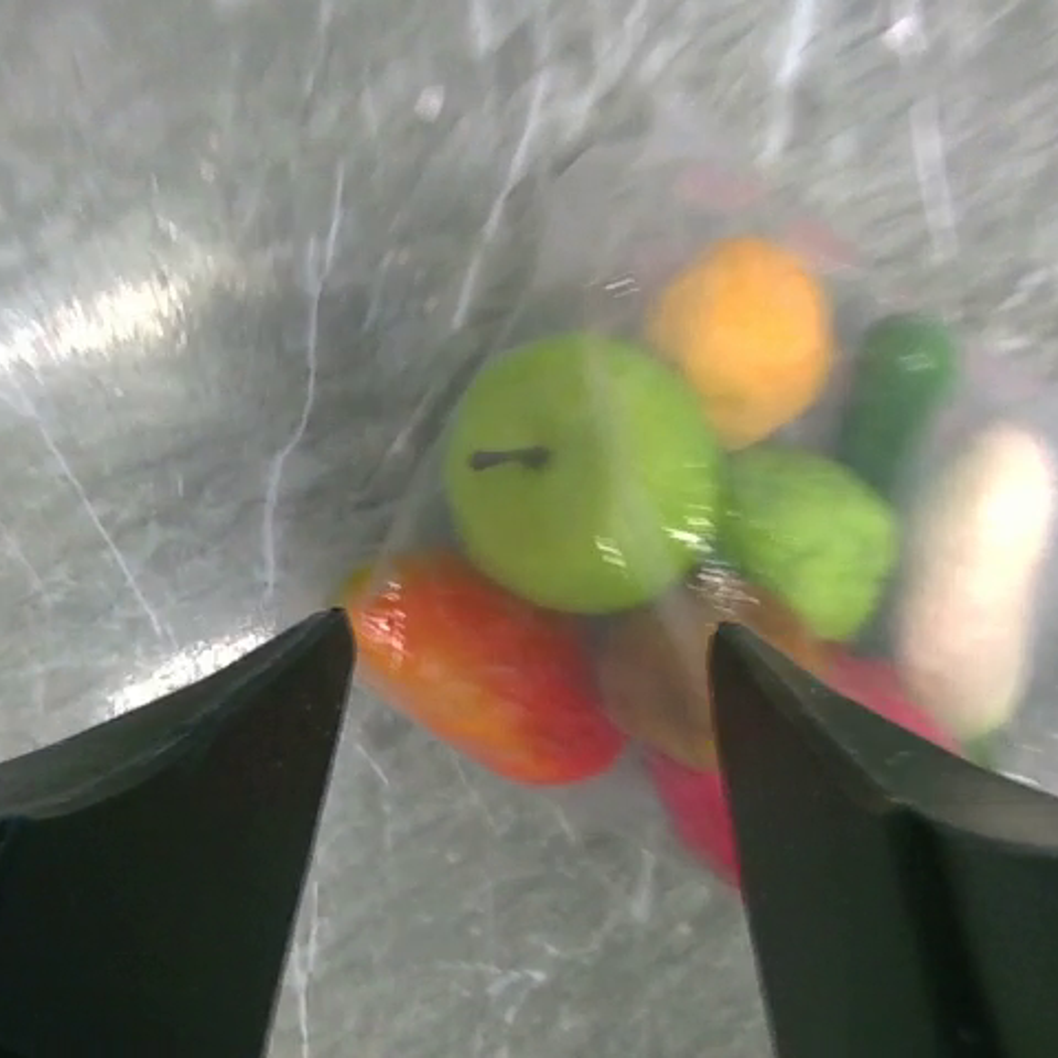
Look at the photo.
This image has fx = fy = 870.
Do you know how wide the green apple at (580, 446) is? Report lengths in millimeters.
Around 74 mm, I'd say.
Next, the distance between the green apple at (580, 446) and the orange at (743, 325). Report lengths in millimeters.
About 66 mm, straight-line.
